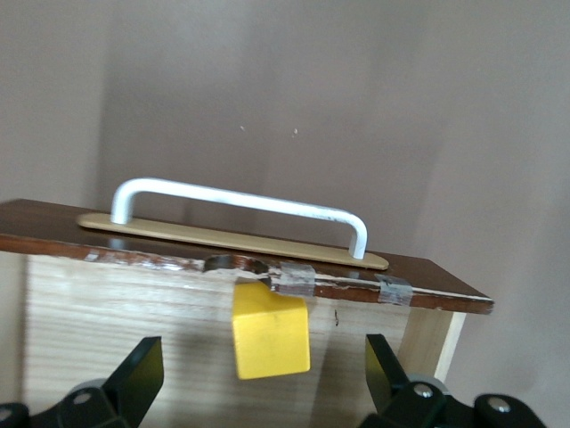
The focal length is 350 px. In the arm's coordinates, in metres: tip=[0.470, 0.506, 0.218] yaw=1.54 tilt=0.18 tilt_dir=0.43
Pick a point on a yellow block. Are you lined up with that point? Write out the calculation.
Yellow block: at (270, 321)
Where the gripper would land: (258, 215)
Offset right in the image ~ 0.004 m
Offset up in the image ~ -0.023 m
Image right, in the arm's axes = (cos(yaw), sin(yaw)) = (cos(1.54), sin(1.54)) = (0.031, 1.000)
Image up, in the arm's axes = (-sin(yaw), cos(yaw)) = (-1.000, 0.031)
Move = offset right * image right + offset up * image up = 0.004 * (0.031, 1.000) + (-0.023) * (-1.000, 0.031) = (0.023, 0.003) m
Target = tip + move = (0.470, 0.506) + (0.023, 0.003) = (0.493, 0.509) m
Distance to move = sqrt(0.023**2 + 0.003**2) = 0.023 m
Lined up (within 0.02 m)? 0.023 >= 0.02, so no
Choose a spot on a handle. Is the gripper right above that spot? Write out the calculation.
Handle: at (121, 211)
Where the gripper would land: (258, 215)
Offset right in the image ~ -0.086 m
Offset up in the image ~ 0.048 m
Image right, in the arm's axes = (cos(yaw), sin(yaw)) = (cos(1.54), sin(1.54)) = (0.031, 1.000)
Image up, in the arm's axes = (-sin(yaw), cos(yaw)) = (-1.000, 0.031)
Move = offset right * image right + offset up * image up = -0.086 * (0.031, 1.000) + 0.048 * (-1.000, 0.031) = (-0.051, -0.085) m
Target = tip + move = (0.470, 0.506) + (-0.051, -0.085) = (0.419, 0.421) m
Distance to move = sqrt((-0.051)**2 + (-0.085)**2) = 0.099 m
Lined up (within 0.02 m)? 0.099 >= 0.02, so no
